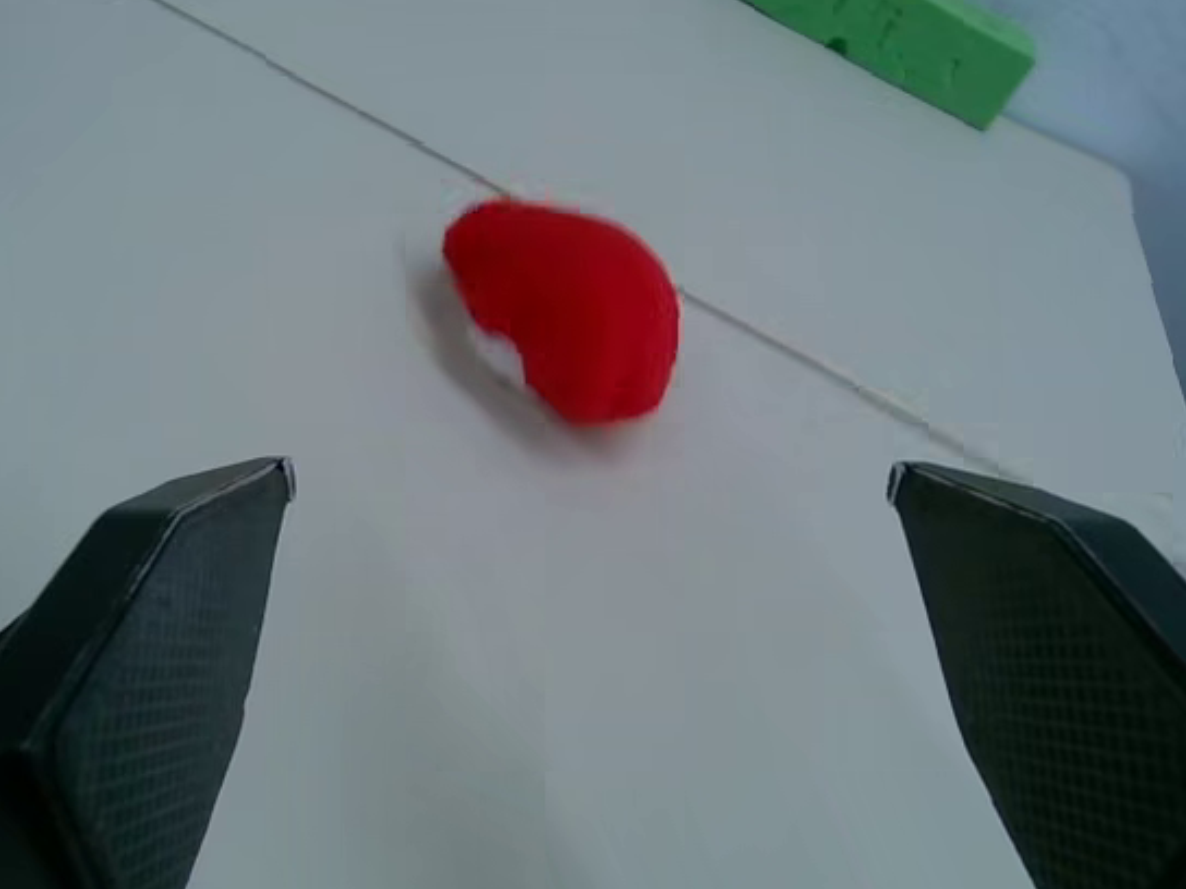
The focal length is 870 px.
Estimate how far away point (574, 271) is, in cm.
20.4
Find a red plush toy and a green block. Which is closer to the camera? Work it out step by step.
Red plush toy: pixel (565, 303), depth ≈ 20.3 cm
Green block: pixel (873, 25), depth ≈ 50.8 cm
Compare the depths: 20.3 < 50.8
Answer: red plush toy
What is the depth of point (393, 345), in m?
0.219
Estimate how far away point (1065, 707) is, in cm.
6.9
